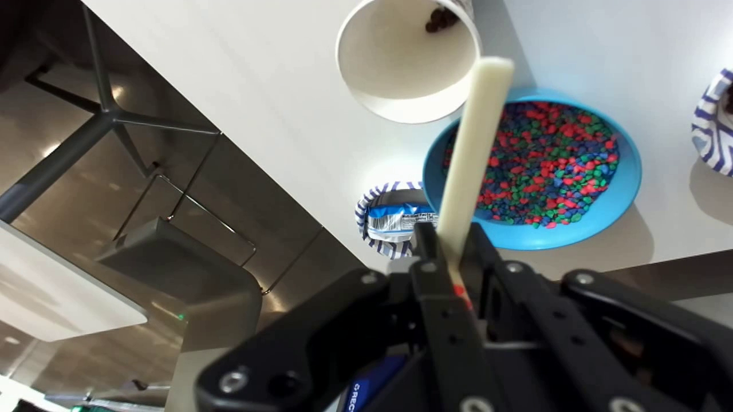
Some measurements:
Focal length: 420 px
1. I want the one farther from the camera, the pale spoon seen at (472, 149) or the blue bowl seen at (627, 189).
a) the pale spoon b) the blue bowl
b)
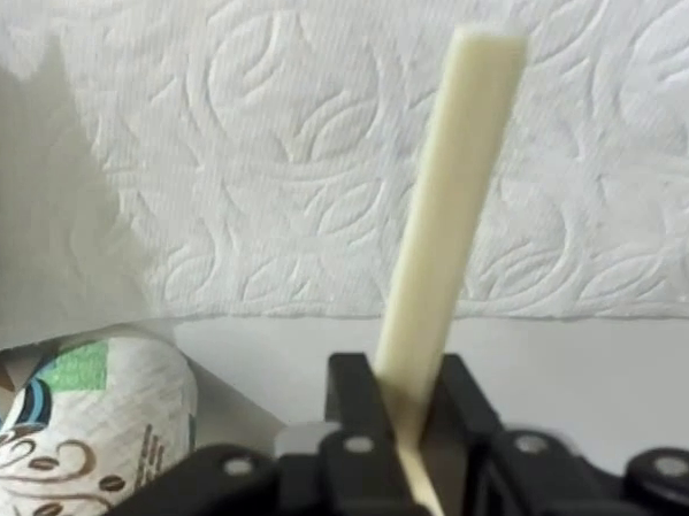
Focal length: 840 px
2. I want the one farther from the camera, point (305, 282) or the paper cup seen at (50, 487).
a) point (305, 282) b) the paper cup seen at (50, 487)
a)
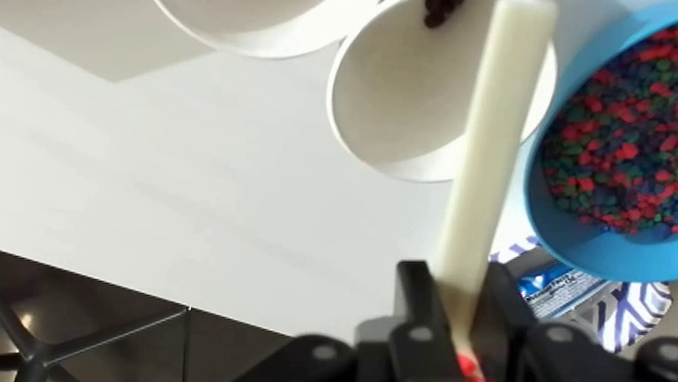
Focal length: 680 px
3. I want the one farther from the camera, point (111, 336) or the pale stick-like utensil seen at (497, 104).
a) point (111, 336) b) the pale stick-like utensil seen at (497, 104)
a)
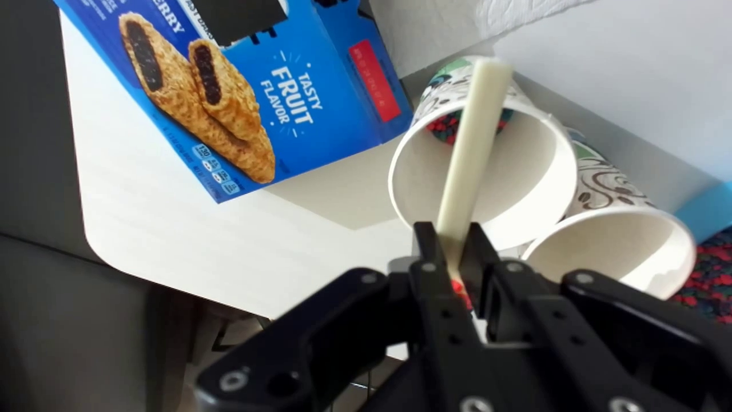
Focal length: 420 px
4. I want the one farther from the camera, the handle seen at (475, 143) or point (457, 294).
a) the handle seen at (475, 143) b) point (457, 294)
a)
